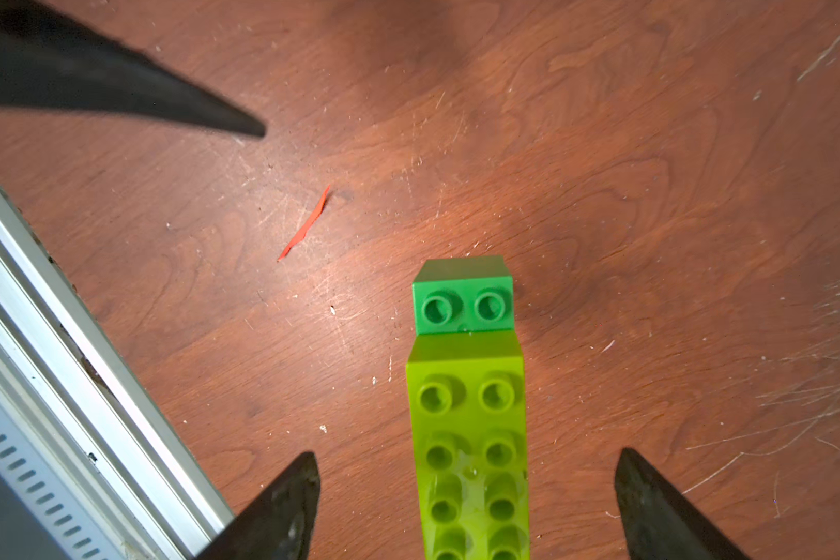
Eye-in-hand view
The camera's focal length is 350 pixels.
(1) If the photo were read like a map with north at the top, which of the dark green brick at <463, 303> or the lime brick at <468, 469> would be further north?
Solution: the dark green brick
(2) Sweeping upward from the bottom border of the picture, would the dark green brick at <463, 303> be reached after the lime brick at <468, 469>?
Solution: yes
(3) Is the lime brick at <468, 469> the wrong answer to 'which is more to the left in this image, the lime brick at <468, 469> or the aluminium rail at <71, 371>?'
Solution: yes
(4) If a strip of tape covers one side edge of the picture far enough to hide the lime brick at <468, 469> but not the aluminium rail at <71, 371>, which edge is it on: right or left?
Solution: right
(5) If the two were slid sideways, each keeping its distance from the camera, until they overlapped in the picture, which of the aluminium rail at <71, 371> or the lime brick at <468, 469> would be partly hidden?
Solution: the aluminium rail
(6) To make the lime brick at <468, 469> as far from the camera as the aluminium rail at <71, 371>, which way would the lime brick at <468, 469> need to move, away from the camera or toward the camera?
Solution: away from the camera
